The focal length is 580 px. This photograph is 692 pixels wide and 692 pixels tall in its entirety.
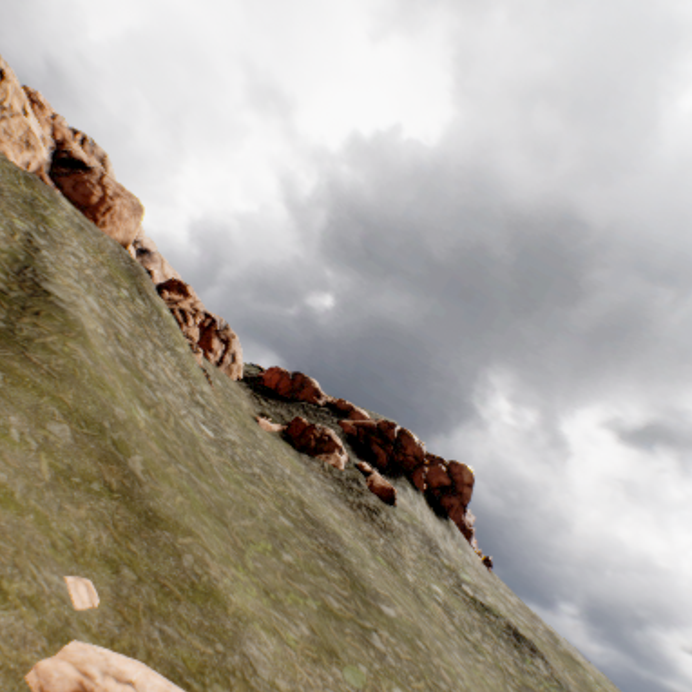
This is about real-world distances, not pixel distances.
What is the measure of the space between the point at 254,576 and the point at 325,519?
51.0 feet

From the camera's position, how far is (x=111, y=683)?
457 inches

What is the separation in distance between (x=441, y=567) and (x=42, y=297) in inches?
1410

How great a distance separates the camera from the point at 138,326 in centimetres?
3911

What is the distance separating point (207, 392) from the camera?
44.0m

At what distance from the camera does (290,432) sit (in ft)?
178

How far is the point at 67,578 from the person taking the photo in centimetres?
1379

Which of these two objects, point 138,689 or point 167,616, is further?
point 167,616

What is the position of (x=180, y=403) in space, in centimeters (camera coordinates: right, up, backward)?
(-1000, -352, -3488)

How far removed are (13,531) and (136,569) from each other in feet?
13.1

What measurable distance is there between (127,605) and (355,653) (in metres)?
11.0

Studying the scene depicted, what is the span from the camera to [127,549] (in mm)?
16856

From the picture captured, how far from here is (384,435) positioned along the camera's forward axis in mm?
62357

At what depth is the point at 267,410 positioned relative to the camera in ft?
192

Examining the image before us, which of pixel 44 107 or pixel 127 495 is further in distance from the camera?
pixel 44 107

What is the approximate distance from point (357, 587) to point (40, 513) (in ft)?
60.1

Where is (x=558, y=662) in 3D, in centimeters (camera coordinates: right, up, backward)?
(1849, -2756, -4957)

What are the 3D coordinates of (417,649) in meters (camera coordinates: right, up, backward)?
(3.35, -14.29, -26.78)

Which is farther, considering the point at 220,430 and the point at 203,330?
the point at 203,330

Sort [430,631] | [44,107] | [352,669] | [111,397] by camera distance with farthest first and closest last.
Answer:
1. [44,107]
2. [430,631]
3. [111,397]
4. [352,669]

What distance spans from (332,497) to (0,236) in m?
28.4

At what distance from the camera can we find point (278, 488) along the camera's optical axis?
36802 millimetres

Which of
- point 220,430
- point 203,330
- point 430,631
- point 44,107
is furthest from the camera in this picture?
point 44,107
